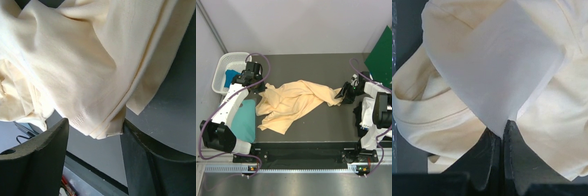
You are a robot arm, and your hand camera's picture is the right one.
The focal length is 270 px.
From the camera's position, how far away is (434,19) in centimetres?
24.4

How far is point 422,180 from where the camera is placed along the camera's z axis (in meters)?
0.035

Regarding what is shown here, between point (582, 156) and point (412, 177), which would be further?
point (582, 156)

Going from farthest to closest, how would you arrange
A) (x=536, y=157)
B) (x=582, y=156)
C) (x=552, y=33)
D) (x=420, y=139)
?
(x=582, y=156)
(x=420, y=139)
(x=552, y=33)
(x=536, y=157)

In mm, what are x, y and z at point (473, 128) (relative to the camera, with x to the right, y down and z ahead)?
(-18, 35, 311)

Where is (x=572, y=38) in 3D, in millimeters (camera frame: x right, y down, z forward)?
(89, -63, 287)

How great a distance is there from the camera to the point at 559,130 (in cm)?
33.4

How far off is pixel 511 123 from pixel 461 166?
57 mm

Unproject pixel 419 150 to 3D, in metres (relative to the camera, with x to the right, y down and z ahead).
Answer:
(-0.084, 0.062, 0.329)

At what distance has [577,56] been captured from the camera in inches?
11.84

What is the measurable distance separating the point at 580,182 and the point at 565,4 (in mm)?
262

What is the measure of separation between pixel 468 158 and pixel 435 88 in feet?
0.664

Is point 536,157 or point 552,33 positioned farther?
point 552,33

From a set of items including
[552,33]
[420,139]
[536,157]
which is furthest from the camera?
[420,139]

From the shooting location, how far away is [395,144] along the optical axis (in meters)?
0.323

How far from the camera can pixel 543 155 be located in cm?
34.1

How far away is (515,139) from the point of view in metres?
0.114

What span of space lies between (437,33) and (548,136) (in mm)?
185

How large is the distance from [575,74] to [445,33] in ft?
0.520

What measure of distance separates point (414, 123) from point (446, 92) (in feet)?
0.167

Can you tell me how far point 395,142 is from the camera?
32.3 centimetres

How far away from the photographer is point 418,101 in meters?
0.295

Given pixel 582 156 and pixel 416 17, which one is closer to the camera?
pixel 416 17
